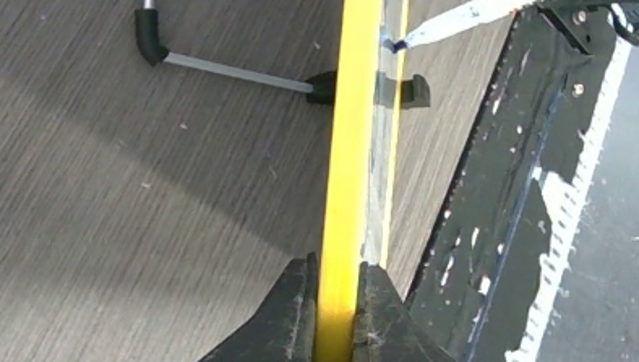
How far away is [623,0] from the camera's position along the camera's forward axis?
0.228 m

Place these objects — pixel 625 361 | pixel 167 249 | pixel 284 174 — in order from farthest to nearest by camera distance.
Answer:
pixel 625 361, pixel 284 174, pixel 167 249

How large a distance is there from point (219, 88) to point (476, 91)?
0.636 feet

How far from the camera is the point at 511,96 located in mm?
490

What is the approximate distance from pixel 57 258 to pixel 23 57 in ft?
0.285

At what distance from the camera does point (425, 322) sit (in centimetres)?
43.1

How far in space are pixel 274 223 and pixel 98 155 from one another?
0.324ft

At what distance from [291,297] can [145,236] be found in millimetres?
225

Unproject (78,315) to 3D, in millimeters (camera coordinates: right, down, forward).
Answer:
(-105, 59, 308)

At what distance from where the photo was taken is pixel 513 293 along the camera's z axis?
0.480 m

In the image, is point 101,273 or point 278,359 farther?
point 101,273

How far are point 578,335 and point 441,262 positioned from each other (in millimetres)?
155

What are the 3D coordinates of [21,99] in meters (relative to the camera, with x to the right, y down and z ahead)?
(-0.125, -0.034, 0.299)

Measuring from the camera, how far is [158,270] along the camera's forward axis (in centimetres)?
33.0

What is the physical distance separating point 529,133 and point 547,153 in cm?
2.3

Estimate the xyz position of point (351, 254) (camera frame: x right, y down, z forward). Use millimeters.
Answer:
(5, 12, 114)

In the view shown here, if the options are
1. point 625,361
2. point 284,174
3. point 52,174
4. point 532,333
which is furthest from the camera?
point 625,361

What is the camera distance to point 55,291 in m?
0.303

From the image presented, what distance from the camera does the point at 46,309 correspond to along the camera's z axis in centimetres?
30.0

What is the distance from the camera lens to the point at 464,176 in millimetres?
458

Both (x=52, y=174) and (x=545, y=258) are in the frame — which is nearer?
(x=52, y=174)

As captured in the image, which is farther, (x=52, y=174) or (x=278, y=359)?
(x=52, y=174)

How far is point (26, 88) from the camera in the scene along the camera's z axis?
0.985 feet
